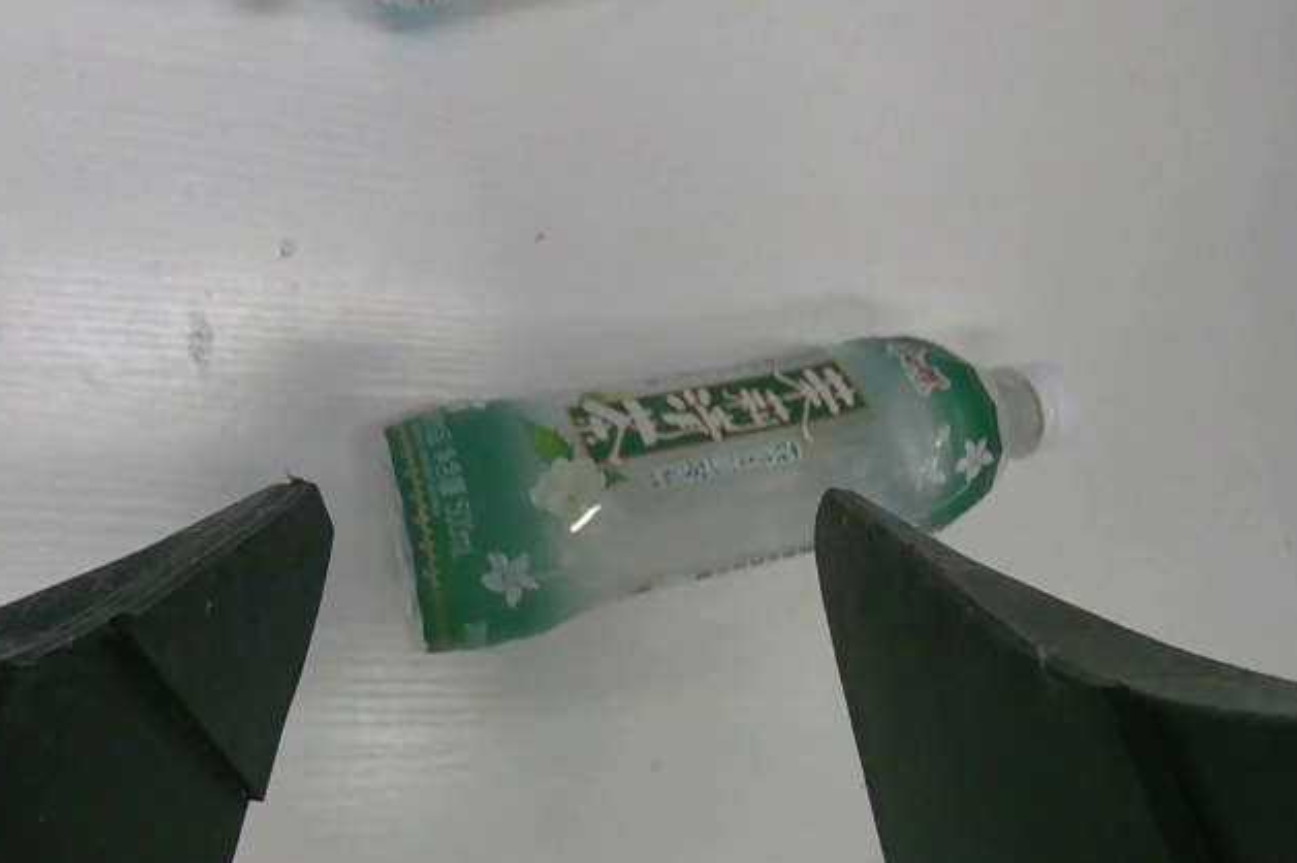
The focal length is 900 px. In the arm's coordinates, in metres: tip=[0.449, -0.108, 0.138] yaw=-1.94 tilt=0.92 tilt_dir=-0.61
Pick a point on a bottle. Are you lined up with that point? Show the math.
Bottle: at (587, 496)
Where the gripper would land if lowered straight down: (495, 471)
Error right in the image ≈ 0.022 m
Error up in the image ≈ -0.007 m
Image right, in the arm's axes = (cos(yaw), sin(yaw)) = (cos(-1.94), sin(-1.94)) = (-0.361, -0.933)
Image up, in the arm's axes = (-sin(yaw), cos(yaw)) = (0.933, -0.361)
Move = error right × image right + error up × image up = 0.022 × (-0.361, -0.933) + (-0.007) × (0.933, -0.361) = (-0.014, -0.018) m
Goal = tip + move = (0.449, -0.108) + (-0.014, -0.018) = (0.435, -0.126) m
Length of the move = √((-0.014)² + (-0.018)²) = 0.023 m
Lined up (within 0.02 m)? 0.023 ≥ 0.02, so no
